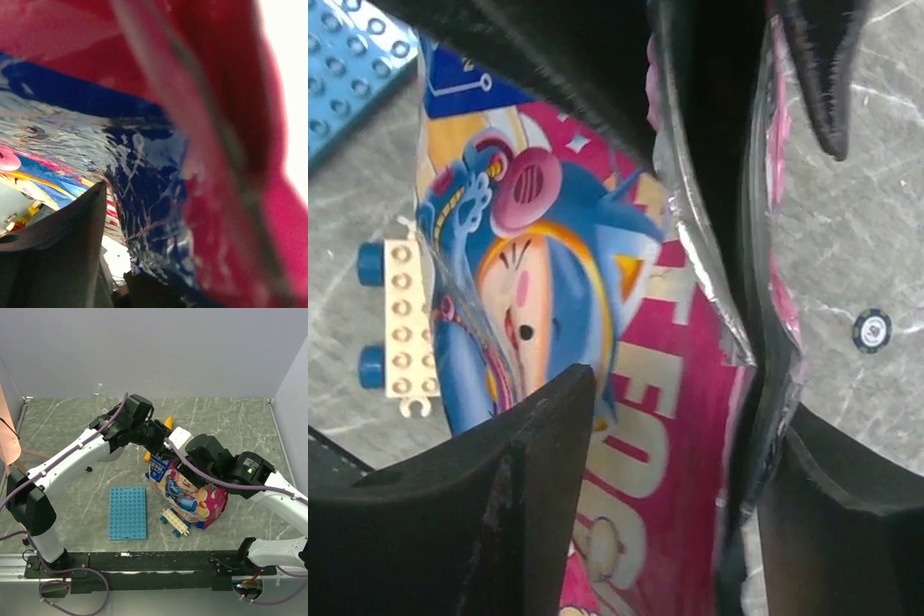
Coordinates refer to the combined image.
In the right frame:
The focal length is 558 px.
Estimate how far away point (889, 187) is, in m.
0.472
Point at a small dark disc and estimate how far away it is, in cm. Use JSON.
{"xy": [870, 330], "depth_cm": 48.6}
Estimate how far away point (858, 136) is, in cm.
45.5
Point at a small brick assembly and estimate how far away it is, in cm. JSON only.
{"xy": [403, 322], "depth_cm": 33.3}
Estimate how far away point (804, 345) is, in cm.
46.6
